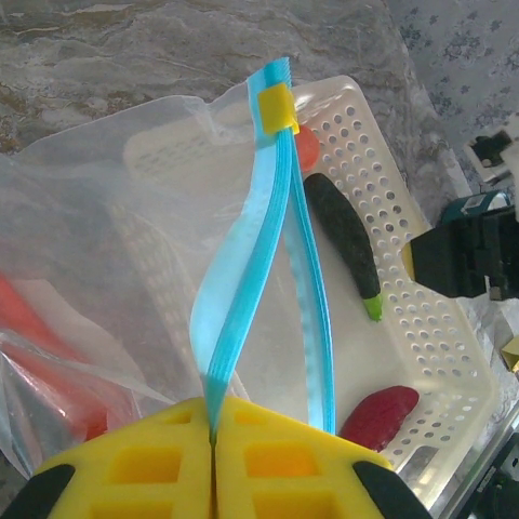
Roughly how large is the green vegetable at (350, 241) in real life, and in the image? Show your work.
Physical span: about 14.8 cm
Opposite edges: (314, 174), (381, 298)
Apparent span = sqrt((381 - 314)^2 + (298 - 174)^2) = 141 px
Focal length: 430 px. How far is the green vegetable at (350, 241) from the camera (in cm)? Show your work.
Distance from the camera = focal length * physical span / apparent span = 430 * 14.8 / 141 = 45.1 cm
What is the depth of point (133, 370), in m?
0.318
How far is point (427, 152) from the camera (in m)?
0.574
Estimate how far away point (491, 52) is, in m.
0.594
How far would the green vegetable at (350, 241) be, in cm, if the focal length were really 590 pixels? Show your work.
Distance from the camera = focal length * physical span / apparent span = 590 * 14.8 / 141 = 61.9 cm
